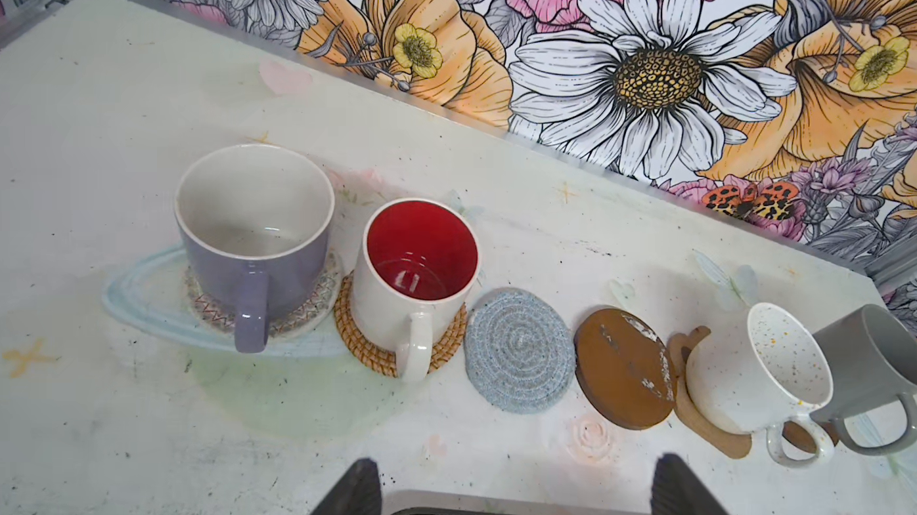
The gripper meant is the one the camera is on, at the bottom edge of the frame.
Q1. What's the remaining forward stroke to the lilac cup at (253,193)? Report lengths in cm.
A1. Moving straight along its axis, the tool tip reaches the level of the lilac cup at (253,193) after 23.9 centimeters.

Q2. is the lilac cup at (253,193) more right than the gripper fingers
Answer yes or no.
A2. no

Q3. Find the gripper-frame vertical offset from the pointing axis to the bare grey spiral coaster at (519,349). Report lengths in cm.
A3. The gripper's vertical error to the bare grey spiral coaster at (519,349), expressed in its own frame, is 17.3 centimeters down.

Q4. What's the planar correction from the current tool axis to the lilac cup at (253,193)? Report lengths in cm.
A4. To center the lilac cup at (253,193) on the tool axis, the gripper moves 18.8 centimeters left and 3.2 centimeters down.

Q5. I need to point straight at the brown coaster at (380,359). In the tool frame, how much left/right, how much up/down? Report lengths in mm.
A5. The in-plane displacement from the gripper axis to the brown coaster at (380,359) amounts to 103 millimeters left and 145 millimeters down.

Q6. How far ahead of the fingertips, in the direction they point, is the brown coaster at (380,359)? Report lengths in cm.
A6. Projected onto the approach axis, the distance from the fingertips to the brown coaster at (380,359) comes to 20.1 centimeters.

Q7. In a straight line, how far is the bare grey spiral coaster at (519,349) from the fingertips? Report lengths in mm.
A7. The distance separating the bare grey spiral coaster at (519,349) from the fingertips is 300 millimeters.

